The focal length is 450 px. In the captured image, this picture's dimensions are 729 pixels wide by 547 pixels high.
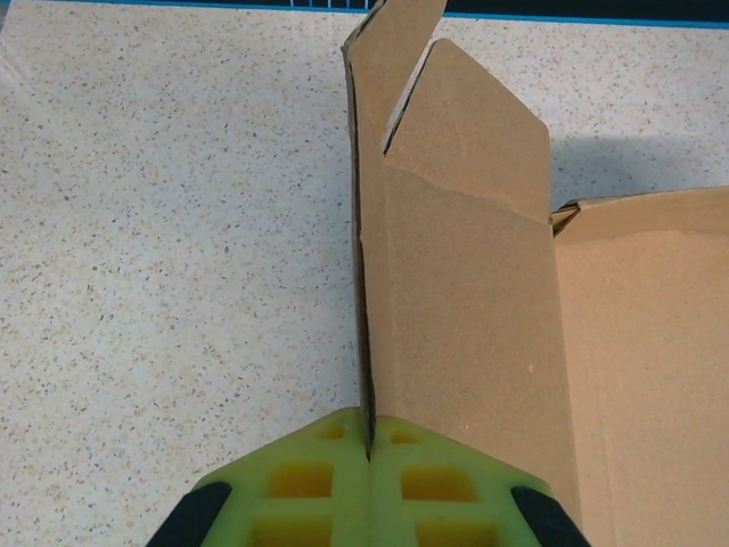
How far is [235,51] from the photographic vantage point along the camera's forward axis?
0.403 meters

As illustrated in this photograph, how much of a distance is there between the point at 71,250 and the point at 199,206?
0.332 feet

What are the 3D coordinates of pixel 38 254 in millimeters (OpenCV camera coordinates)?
(-248, -14, 334)

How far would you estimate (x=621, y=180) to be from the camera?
0.381 m

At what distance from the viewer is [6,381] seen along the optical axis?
0.305 m

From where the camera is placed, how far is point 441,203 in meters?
0.208

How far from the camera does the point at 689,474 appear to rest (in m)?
0.284

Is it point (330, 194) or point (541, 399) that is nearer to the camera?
point (541, 399)

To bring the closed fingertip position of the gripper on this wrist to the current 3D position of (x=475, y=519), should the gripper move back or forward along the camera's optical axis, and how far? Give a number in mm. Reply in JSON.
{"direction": "back", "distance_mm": 36}

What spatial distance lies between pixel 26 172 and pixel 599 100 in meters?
0.499

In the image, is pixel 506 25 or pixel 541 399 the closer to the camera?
pixel 541 399

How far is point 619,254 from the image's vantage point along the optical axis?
1.027 feet

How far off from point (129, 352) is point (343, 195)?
0.654ft

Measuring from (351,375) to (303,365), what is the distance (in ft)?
0.115

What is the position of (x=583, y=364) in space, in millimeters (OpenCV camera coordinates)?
(146, 61, 294)

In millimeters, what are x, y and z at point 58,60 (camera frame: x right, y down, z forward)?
(-272, -188, 389)

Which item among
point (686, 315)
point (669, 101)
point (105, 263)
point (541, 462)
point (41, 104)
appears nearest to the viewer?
point (541, 462)

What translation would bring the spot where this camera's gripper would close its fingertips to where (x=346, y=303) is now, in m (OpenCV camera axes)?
(-0.015, -0.011, 0.242)

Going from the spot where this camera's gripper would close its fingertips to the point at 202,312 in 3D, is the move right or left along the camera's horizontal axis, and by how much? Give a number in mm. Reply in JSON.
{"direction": "left", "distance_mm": 121}

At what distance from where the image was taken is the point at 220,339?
0.322m

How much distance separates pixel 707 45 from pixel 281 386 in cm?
51.5

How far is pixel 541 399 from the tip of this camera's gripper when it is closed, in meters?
0.187

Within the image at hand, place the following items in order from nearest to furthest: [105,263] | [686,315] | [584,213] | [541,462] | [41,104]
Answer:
[541,462] < [584,213] < [686,315] < [105,263] < [41,104]

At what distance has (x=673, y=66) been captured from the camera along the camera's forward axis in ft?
1.390

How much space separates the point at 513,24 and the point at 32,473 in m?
0.541

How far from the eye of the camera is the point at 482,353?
0.214 m

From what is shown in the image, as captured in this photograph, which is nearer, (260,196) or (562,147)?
(260,196)
